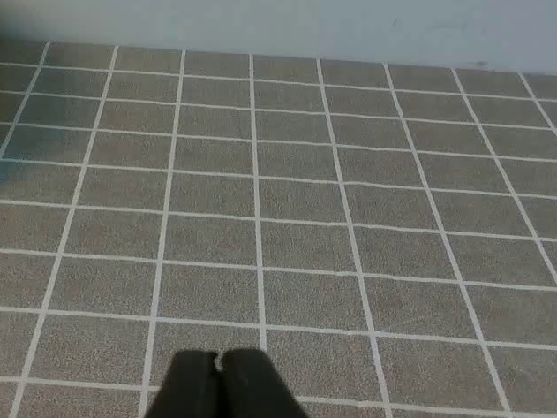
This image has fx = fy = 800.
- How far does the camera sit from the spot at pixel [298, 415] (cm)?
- I'd say 9 cm.
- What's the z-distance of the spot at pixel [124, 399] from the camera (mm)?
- That's 305 mm.
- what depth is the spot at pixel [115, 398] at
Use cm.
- It's about 30 cm away.
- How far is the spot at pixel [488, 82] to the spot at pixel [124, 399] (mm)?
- approx 377 mm
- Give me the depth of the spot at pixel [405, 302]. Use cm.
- The camera is 37 cm from the spot at pixel [405, 302].
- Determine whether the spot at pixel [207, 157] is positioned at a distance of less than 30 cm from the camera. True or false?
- false
